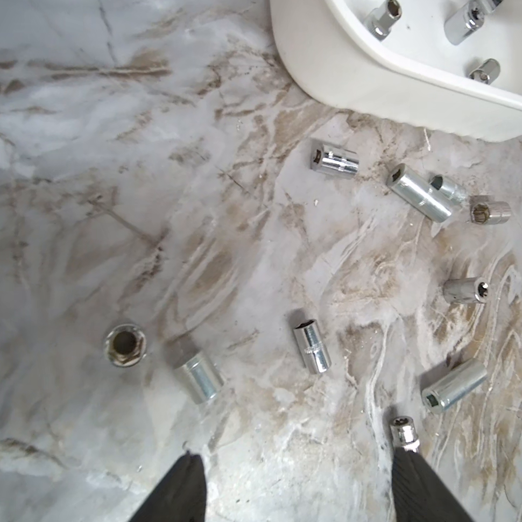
1. If the cylindrical chrome socket at pixel (466, 376) slid sideways at a constant speed, which way, left or right, would get it out of the photo sooner?
right
2. If the short socket at pixel (463, 291) slid straight away from the gripper, which way would it move across this image, right or left?
right
3. If the image is covered over from the bottom upward, is the short socket at pixel (463, 291) hidden before the cylindrical chrome socket at pixel (466, 376)?
no
